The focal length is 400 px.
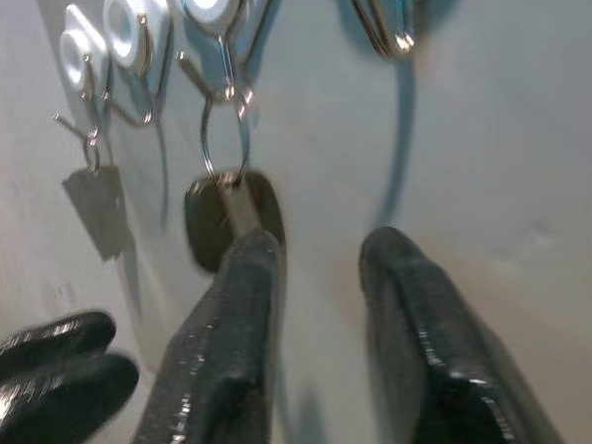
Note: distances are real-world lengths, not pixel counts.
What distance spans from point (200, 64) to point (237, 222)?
58 millimetres

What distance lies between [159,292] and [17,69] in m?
0.212

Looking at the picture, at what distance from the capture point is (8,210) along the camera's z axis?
1.588 feet

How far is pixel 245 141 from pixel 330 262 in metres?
0.050

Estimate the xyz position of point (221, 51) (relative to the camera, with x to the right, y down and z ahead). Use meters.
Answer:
(-0.025, -0.056, 0.132)

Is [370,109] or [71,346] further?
[71,346]

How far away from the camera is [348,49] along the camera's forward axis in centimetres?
10.1

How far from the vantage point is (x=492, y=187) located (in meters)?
0.085

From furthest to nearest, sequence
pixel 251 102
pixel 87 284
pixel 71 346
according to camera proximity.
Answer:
pixel 87 284 → pixel 71 346 → pixel 251 102

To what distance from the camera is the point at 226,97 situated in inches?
5.45

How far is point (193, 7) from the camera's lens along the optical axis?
126 millimetres

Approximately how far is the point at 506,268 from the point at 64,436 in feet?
0.420

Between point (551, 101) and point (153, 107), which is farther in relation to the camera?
point (153, 107)

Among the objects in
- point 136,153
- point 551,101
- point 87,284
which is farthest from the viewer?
point 87,284

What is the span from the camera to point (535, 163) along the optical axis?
0.256 ft

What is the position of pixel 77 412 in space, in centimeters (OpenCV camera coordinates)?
(-6.5, 5.7, 11.9)

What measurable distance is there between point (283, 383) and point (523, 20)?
144mm

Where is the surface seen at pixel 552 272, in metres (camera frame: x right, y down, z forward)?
(0.051, 0.010, 0.081)

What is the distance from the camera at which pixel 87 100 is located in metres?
0.210

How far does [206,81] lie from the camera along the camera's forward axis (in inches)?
5.67

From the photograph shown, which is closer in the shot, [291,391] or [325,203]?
[325,203]

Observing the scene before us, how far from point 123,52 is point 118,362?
0.120m

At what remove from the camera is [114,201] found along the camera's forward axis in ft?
0.734
